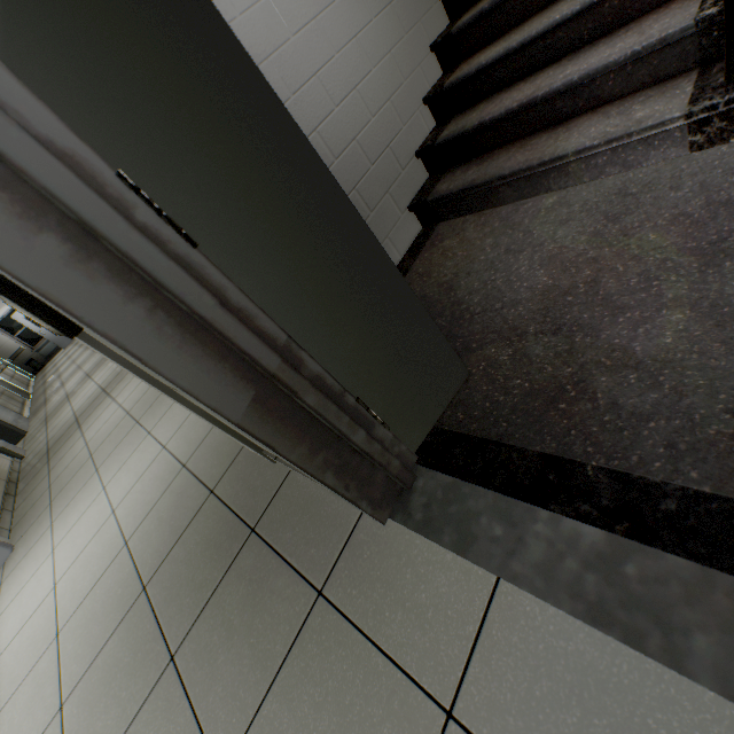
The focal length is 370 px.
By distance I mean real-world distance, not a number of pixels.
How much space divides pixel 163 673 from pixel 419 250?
230cm

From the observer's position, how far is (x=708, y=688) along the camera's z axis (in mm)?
625

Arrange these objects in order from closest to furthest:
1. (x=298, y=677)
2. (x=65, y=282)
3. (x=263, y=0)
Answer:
(x=65, y=282)
(x=298, y=677)
(x=263, y=0)

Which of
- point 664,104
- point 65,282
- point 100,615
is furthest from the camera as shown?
point 100,615

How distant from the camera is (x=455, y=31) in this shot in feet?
7.21

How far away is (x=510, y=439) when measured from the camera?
1116 mm

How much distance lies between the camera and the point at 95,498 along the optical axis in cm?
284

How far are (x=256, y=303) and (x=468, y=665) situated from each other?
38.0 inches

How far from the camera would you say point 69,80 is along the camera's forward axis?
2.02 feet

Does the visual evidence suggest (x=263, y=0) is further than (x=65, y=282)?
Yes

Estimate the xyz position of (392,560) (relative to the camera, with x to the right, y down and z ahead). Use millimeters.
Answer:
(77, 580, 1101)

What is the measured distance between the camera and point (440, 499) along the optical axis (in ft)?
3.71

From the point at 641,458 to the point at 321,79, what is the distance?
212 centimetres

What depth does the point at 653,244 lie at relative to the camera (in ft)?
4.11

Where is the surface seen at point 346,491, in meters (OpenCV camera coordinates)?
(-0.06, 0.36, 1.07)

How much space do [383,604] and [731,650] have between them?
2.39 ft

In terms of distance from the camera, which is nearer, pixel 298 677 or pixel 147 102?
pixel 147 102

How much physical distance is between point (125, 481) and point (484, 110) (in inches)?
133

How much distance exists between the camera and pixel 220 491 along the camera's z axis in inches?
73.9

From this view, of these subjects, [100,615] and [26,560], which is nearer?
[100,615]

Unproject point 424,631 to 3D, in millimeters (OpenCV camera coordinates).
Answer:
(147, 671, 932)

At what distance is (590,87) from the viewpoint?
164 cm

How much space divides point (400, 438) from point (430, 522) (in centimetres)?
27
